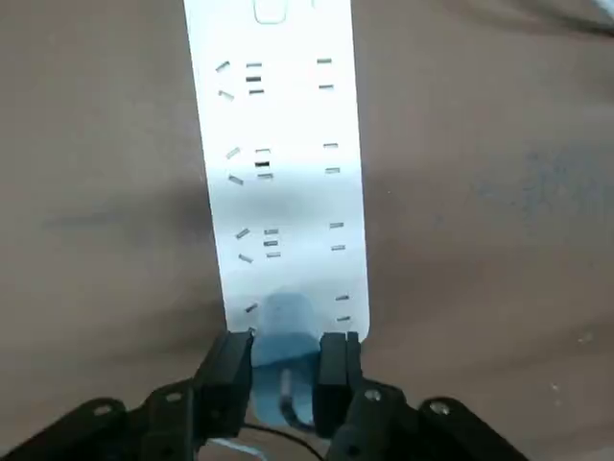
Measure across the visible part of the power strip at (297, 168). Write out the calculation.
Actual span ≈ 8.0 cm
Edges: (206, 174), (360, 164)
Apparent span = sqrt((360 - 206)^2 + (174 - 164)^2) = 154 px
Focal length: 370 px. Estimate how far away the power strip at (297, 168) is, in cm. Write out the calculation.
Distance from the camera = focal length * actual span / apparent span = 370 * 8.0 / 154 = 19.2 cm
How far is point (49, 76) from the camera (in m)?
0.189
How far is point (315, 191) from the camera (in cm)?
19.6
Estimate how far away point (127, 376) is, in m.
0.224
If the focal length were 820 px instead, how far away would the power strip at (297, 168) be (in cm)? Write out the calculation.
Distance from the camera = focal length * actual span / apparent span = 820 * 8.0 / 154 = 42.6 cm
